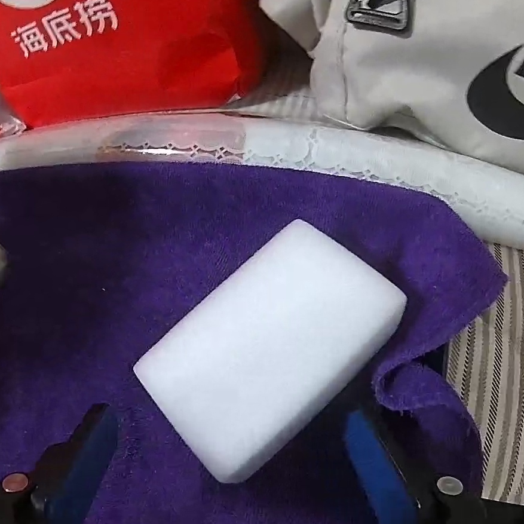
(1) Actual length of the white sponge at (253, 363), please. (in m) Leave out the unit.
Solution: 0.080
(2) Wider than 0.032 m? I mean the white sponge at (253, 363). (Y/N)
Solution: Y
